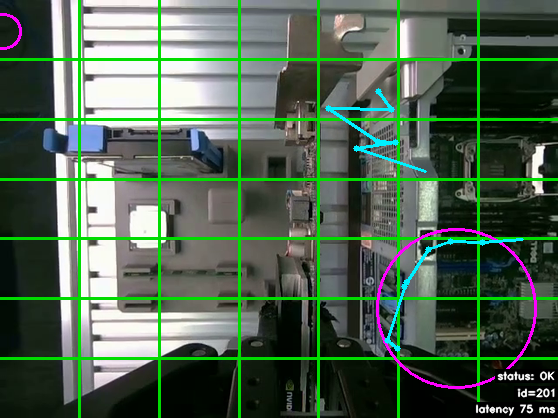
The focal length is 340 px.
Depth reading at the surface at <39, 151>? 48.4 in
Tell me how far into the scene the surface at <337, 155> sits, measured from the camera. 16.7 in
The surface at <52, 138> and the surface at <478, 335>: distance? 18.9 in
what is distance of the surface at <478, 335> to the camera 16.0 in
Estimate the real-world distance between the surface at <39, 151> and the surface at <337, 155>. 49.0 in
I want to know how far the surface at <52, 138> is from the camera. 9.9 in
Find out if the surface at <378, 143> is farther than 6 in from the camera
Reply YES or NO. YES
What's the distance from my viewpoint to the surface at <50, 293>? 49.6 in
